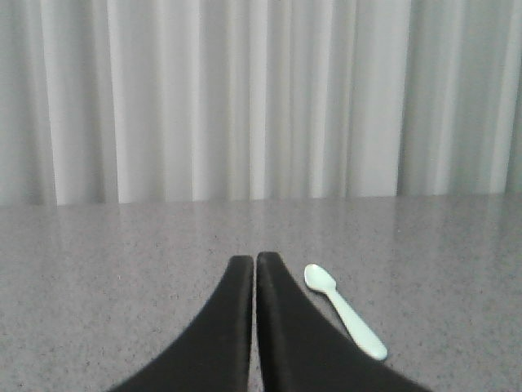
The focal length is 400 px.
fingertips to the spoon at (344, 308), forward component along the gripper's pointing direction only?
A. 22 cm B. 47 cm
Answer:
A. 22 cm
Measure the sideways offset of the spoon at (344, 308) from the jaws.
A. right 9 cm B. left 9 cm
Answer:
A. right 9 cm
